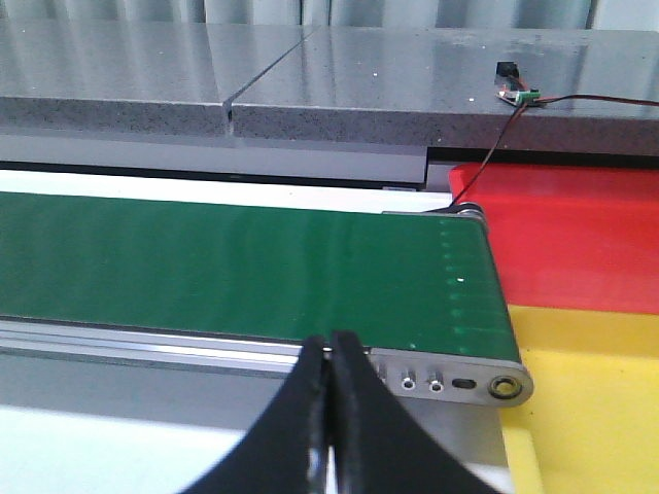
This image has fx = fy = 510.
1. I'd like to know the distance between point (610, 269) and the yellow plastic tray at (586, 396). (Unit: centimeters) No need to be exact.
16 centimeters
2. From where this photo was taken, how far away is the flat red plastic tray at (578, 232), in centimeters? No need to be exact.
49 centimeters
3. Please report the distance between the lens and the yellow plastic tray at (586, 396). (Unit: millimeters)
317 millimeters
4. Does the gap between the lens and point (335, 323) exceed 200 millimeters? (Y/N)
Y
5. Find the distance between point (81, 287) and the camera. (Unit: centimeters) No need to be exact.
31 centimeters
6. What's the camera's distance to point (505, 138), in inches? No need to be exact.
21 inches
